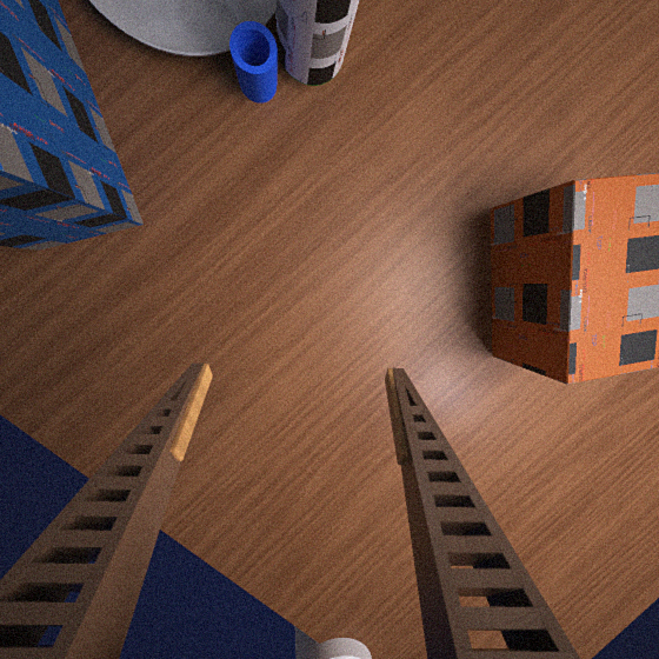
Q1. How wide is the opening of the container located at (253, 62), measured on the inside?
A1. About 0.9 inches.

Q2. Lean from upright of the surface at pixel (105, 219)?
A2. About 0 degrees.

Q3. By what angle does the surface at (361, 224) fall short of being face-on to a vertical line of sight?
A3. About 0 degrees.

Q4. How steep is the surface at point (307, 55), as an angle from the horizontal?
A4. About 90 degrees.

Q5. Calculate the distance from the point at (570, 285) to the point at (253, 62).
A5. About 11.5 inches.

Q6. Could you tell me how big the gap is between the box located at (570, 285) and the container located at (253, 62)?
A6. About 8.4 inches.

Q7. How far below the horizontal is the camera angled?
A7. About 77 degrees.

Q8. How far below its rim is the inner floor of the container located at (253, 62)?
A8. About 1.2 inches.

